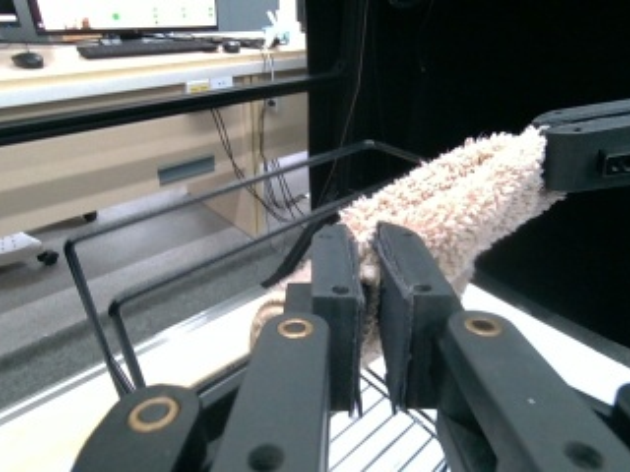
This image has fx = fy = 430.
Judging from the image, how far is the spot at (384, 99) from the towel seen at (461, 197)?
around 138 cm
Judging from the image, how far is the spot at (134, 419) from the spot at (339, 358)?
around 4 cm
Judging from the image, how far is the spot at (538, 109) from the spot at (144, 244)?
around 148 cm
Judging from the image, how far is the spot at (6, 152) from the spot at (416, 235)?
around 133 cm
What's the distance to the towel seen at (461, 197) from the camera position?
around 15 cm
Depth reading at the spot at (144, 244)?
around 175 cm
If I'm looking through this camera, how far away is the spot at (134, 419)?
around 5 cm
